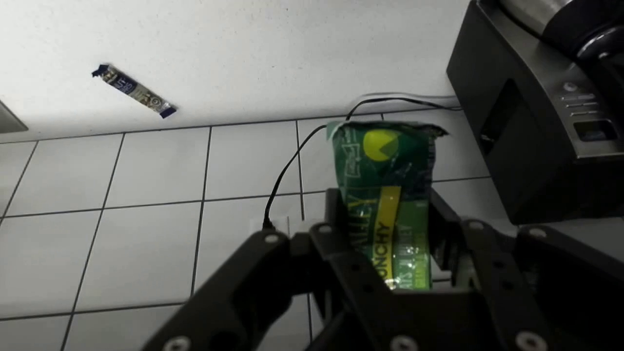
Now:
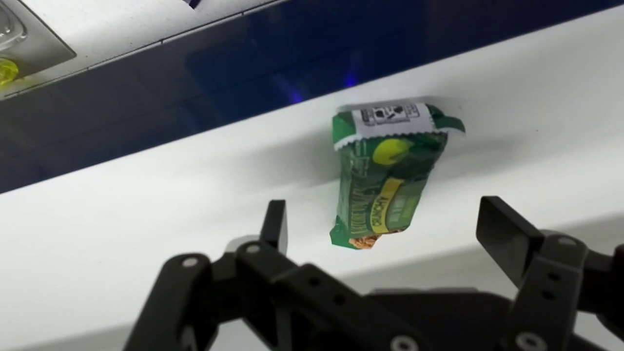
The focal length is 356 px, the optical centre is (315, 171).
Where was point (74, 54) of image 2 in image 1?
[25, 129]
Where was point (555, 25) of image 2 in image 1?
out of view
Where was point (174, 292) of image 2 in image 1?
on the gripper
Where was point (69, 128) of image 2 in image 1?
out of view
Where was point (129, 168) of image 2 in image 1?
out of view
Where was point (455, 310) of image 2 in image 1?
on the gripper
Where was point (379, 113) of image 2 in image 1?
out of view
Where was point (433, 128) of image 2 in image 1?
moved
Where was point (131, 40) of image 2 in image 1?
[92, 128]
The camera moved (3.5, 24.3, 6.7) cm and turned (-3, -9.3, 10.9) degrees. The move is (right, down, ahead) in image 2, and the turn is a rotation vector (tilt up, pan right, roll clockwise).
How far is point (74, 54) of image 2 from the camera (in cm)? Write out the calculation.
In image 1: (25, 129)
Lens distortion: small
Corrected for the turn = (25, 129) rotated by (3, 9.3, -10.9) degrees = (106, 160)
Parallax in y = 160 - 54 = 106 px
Pixels from centre = 160 - 171 = -11 px
Depth = (focal length × move down - pixels from centre × move ahead) / parallax = (356 × 24.3 - (-11) × 6.7) / 106 = (8650.8 - (-73.7)) / 106 = 8724.5 / 106 = 82.3 cm
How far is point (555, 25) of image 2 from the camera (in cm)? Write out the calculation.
In image 1: out of view, so can't triangulate
Estimated depth ≈ 12.9 cm
